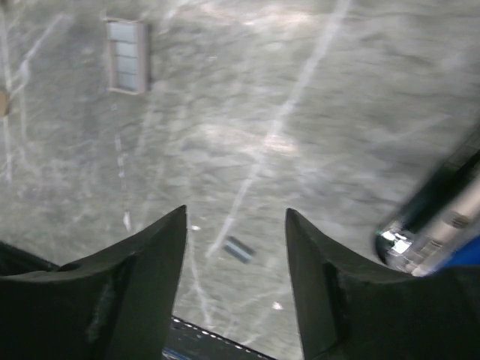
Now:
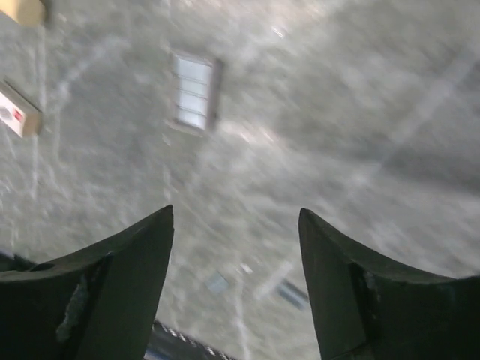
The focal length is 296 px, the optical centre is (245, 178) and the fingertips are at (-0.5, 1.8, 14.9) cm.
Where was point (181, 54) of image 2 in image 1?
[115, 22]
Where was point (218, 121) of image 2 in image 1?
[153, 82]
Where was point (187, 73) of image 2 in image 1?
[122, 40]
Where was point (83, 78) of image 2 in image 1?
[39, 55]
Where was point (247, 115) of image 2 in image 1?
[175, 73]
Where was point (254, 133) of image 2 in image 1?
[183, 89]
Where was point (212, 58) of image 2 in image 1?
[141, 22]
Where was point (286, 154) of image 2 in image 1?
[212, 108]
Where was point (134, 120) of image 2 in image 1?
[84, 90]
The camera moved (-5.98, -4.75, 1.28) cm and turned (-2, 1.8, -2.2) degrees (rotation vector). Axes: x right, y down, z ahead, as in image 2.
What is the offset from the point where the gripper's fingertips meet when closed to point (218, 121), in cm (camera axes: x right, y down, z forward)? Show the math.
Match in image 1: (153, 82)
Lens distortion: small
Without the rotation = (153, 82) rotated by (2, -1.8, 2.2) degrees = (146, 66)
Disparity in x = 146 − 218 = -72 px
Pixels from centre = 146 − 245 = -99 px
Depth = (focal length × move right − pixels from centre × move ahead) / disparity = (296 × (-5.98) − (-99) × 1.28) / (-72) = (-1770.08 − (-126.72)) / (-72) = -1643.36 / (-72) = 22.8 cm
Right of the camera = (x − centre x) × depth / focal length = (218 − 245) × 22.8 / 296 = -2.1 cm
Down from the camera = (y − centre y) × depth / focal length = (121 − 178) × 22.8 / 296 = -4.4 cm
Offset = (right, down, depth) − fingertips = (-2.1, -4.4, 22.8) − (-0.5, 1.8, 14.9) = (-1.6, -6.2, 7.9) cm
Between the fingers? no
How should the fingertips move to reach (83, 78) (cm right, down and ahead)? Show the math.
Match in image 1: (39, 55)
Lens distortion: small
Without the rotation = (39, 55) rotated by (2, -1.8, 2.2) degrees = (27, 31)
Disparity in x = 27 − 83 = -56 px
Pixels from centre = 27 − 245 = -218 px
Depth = (focal length × move right − pixels from centre × move ahead) / disparity = (296 × (-5.98) − (-218) × 1.28) / (-56) = (-1770.08 − (-279.04)) / (-56) = -1491.04 / (-56) = 26.6 cm
Right of the camera ≈ -14.7 cm
Down from the camera ≈ -9.1 cm
Offset = (right, down, depth) − fingertips = (-14.7, -9.1, 26.6) − (-0.5, 1.8, 14.9) = (-14.2, -10.9, 11.7) cm
Between the fingers? no
